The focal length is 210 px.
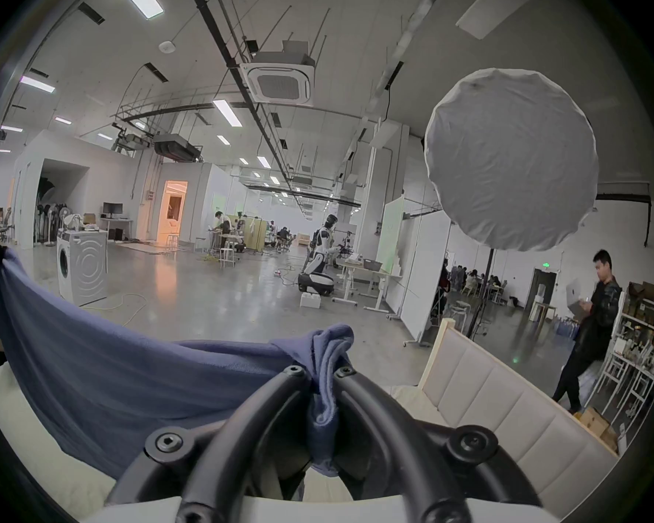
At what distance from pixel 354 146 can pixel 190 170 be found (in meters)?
5.45

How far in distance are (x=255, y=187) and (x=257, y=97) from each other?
14.305ft

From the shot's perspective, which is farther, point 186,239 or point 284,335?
point 186,239

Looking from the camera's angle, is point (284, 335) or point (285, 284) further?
point (285, 284)

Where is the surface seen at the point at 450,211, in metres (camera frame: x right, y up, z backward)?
(0.573, 0.233, -0.849)

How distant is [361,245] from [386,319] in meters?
2.68

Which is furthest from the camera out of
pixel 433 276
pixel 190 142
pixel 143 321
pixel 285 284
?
pixel 190 142

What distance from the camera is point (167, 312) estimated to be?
2015 mm

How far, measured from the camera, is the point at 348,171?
22.132 ft

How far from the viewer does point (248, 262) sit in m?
5.77

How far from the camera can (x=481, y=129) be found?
21.19 inches

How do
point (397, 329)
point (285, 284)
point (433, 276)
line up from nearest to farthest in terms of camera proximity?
point (433, 276) → point (397, 329) → point (285, 284)

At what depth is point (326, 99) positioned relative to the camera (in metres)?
4.53

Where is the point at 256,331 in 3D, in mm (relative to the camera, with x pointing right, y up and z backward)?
(-803, -789, -2198)

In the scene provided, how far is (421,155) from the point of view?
19.947ft

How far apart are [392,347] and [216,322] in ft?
6.99

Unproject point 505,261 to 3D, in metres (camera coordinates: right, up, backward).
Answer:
(7.152, 0.065, -6.388)

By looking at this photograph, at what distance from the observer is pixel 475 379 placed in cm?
56.8

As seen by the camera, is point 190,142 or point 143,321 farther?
point 190,142

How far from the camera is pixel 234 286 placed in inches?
142.92

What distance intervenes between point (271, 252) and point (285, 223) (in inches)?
43.31

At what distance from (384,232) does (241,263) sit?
12.306 feet

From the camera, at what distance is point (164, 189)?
547.4 cm
